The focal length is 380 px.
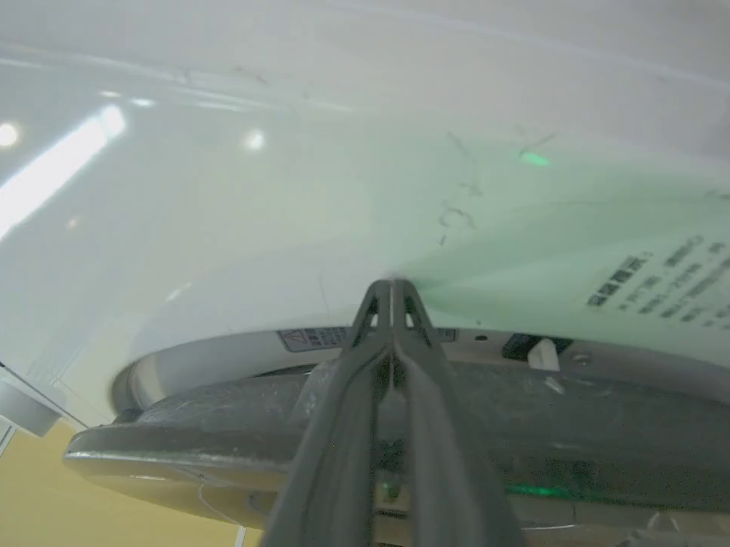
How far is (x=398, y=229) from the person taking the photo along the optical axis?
0.089 meters

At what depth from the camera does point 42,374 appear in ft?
0.748

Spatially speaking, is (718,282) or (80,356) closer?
(718,282)

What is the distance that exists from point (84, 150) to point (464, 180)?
88 millimetres

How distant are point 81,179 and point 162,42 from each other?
0.046 metres

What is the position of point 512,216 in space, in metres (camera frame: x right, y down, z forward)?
(0.033, -0.013, 0.082)

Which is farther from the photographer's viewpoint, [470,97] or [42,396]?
[42,396]

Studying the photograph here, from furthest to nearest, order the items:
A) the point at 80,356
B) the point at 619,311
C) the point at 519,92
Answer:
the point at 80,356, the point at 619,311, the point at 519,92

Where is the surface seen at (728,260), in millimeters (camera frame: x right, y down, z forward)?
(88, -3, 84)

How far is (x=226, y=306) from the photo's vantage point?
0.413 ft

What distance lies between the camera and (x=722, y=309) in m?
0.094

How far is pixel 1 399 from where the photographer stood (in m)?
0.276

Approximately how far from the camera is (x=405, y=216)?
0.281ft

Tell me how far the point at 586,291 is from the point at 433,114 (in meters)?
0.063

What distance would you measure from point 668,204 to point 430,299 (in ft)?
0.199

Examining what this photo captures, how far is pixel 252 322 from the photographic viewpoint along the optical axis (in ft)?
0.430

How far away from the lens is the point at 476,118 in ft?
0.231

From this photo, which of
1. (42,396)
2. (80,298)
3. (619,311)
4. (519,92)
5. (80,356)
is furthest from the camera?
(42,396)

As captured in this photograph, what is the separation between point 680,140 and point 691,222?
0.066ft

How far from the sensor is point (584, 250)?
0.086m

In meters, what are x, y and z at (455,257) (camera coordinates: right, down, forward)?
(0.023, -0.004, 0.093)

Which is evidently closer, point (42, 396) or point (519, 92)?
point (519, 92)

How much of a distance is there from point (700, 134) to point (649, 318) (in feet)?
0.169
